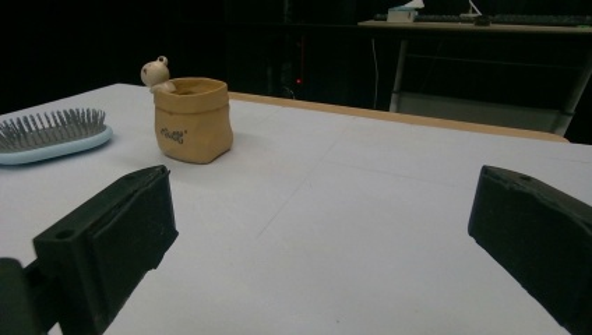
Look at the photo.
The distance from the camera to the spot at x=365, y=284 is 18.9cm.
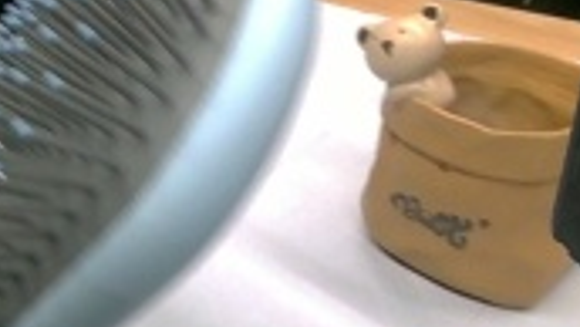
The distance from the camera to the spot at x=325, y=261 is 31.9cm.
